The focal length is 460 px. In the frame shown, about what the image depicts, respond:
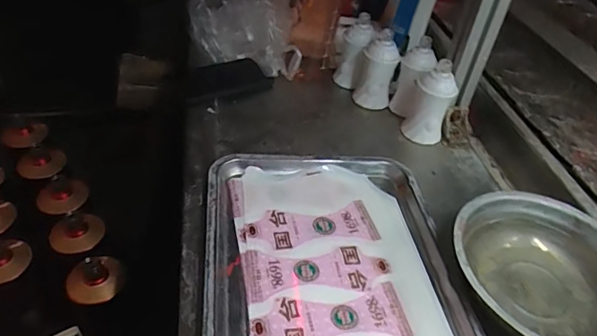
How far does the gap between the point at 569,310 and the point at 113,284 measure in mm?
570

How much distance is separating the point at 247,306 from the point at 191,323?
0.05m

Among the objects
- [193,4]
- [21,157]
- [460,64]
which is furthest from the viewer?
[21,157]

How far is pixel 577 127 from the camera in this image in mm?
728

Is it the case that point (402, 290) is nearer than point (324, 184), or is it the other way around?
point (402, 290)

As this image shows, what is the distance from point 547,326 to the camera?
0.46 metres

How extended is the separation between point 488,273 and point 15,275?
2.097 ft

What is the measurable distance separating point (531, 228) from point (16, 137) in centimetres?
91.1

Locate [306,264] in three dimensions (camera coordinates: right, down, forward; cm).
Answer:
(0.8, 10.1, 48.3)

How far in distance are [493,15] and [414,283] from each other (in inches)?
14.52

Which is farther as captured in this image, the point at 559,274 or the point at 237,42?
the point at 237,42

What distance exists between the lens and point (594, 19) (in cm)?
105.5

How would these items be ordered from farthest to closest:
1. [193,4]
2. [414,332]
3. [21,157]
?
[21,157]
[193,4]
[414,332]

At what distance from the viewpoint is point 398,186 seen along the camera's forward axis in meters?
0.58

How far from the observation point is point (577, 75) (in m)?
0.82

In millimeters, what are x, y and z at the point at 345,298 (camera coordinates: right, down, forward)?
(47, 130, 457)

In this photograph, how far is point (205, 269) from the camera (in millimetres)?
441

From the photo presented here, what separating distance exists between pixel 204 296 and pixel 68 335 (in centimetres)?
19.3

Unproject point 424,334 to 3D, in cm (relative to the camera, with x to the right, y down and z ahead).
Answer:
(11.9, 15.7, 43.4)

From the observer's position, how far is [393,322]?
0.44 m

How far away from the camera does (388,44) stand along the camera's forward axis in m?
0.69

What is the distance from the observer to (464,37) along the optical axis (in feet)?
2.07
